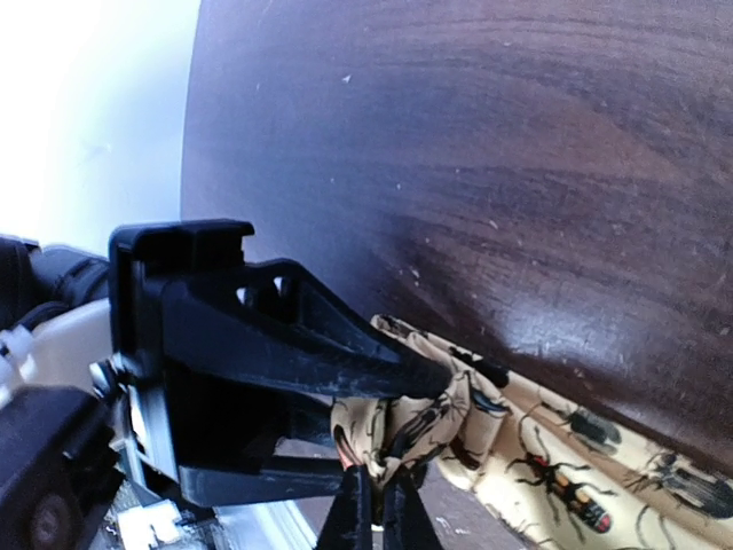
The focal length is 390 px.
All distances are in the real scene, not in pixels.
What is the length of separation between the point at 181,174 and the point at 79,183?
18.5cm

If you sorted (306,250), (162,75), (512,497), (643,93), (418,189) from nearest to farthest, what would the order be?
(643,93) → (512,497) → (418,189) → (306,250) → (162,75)

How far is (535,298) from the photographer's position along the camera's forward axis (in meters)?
0.092

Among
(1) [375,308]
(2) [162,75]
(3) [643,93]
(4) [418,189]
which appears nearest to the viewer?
(3) [643,93]

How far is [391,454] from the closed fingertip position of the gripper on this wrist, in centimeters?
1.1

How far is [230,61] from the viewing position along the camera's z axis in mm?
301

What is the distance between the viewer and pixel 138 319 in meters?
0.101

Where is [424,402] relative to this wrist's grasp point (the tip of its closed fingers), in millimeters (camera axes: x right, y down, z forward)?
(12, -20, 8)

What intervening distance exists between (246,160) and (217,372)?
20.6 cm

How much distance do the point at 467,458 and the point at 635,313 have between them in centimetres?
6.2

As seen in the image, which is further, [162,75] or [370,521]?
[162,75]

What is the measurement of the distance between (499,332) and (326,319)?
57 mm

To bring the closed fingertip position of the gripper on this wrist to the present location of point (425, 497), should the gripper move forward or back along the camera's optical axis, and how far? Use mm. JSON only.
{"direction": "forward", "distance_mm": 42}

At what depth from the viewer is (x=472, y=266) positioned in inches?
4.29

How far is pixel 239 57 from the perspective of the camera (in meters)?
0.277

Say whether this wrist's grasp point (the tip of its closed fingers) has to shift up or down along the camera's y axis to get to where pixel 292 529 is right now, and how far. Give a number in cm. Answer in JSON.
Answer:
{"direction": "down", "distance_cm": 16.4}

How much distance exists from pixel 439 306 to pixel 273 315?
0.179ft

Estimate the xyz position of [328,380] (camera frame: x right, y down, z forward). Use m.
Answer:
(-0.011, 0.027, 0.095)

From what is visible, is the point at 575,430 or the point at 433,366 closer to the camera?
the point at 575,430

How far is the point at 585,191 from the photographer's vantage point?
78 mm

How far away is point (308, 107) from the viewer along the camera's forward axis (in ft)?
0.596

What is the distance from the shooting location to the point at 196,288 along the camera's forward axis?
96mm

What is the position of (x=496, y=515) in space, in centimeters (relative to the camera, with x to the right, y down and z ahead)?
(3.6, 7.1, 9.4)

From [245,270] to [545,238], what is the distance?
0.090 m

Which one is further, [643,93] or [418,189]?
[418,189]

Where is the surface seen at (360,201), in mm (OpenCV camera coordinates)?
(-5, -28, 152)

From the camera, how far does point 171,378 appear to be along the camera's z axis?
0.327ft
